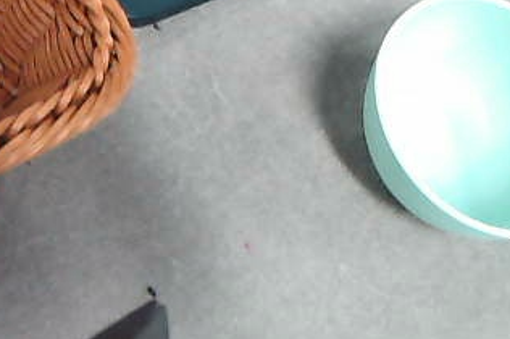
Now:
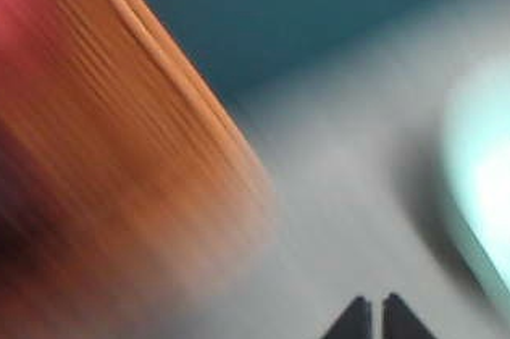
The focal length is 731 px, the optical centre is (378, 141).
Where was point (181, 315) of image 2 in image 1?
[24, 174]
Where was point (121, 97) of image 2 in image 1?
out of view
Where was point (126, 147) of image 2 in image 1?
out of view
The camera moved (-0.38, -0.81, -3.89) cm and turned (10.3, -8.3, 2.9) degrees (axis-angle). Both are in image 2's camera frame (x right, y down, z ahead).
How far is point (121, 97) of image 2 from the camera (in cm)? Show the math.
Same point in image 1: out of view, so can't triangulate
Depth ≈ 35.0 cm
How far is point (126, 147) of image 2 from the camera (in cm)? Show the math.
Same point in image 1: out of view, so can't triangulate
Depth ≈ 35.4 cm
